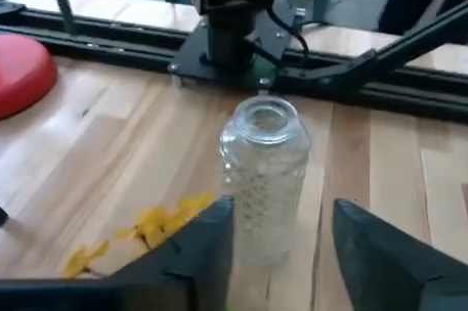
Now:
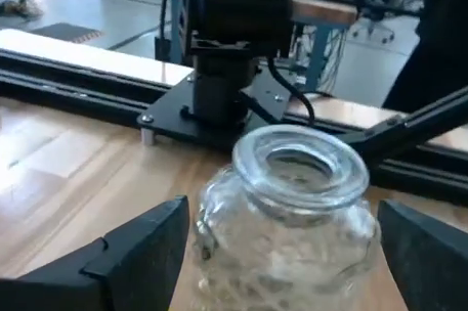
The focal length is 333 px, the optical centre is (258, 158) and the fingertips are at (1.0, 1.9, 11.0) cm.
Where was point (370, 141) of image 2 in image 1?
[348, 73]
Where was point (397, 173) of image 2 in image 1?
[373, 95]
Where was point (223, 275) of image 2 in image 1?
[237, 175]
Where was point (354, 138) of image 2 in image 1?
[337, 70]
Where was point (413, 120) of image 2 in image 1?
[384, 52]
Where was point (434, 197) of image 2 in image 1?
[402, 112]
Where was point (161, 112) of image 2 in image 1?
[185, 60]
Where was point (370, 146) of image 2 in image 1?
[350, 76]
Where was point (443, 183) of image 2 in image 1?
[410, 101]
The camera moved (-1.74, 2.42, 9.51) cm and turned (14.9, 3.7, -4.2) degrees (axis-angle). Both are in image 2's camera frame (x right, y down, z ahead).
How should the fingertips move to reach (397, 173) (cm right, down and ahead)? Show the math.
Match in image 1: (373, 95)
Lens distortion: small
Without the rotation = (373, 95) rotated by (-14.9, -3.7, 4.2) degrees = (349, 190)
Parallax in x = 349 - 397 = -48 px
Pixels from centre = 349 - 258 = 91 px
Depth = (focal length · move right - pixels from centre · move ahead) / parallax = (333 · (-1.74) - 91 · 9.51) / (-48) = (-579.42 - 865.41) / (-48) = -1444.83 / (-48) = 30.1 cm
Right of the camera = (x - centre x) · depth / focal length = (397 - 258) · 30.1 / 333 = 12.6 cm
Down from the camera = (y - centre y) · depth / focal length = (173 - 158) · 30.1 / 333 = 1.4 cm
Offset = (right, down, depth) - fingertips = (12.6, 1.4, 30.1) - (1.0, 1.9, 11.0) = (11.6, -0.5, 19.1) cm
Between the fingers? no
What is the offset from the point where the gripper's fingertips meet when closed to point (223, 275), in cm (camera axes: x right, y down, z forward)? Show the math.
Match in image 1: (237, 175)
Lens distortion: small, but the parallax is too slight for a reliable depth
Depth ≈ 10.7 cm
Right of the camera = (x - centre x) · depth / focal length = (223 - 258) · 10.7 / 333 = -1.1 cm
Down from the camera = (y - centre y) · depth / focal length = (275 - 158) · 10.7 / 333 = 3.8 cm
Offset = (right, down, depth) - fingertips = (-1.1, 3.8, 10.7) - (1.0, 1.9, 11.0) = (-2.1, 1.9, -0.3) cm
Between the fingers? maybe
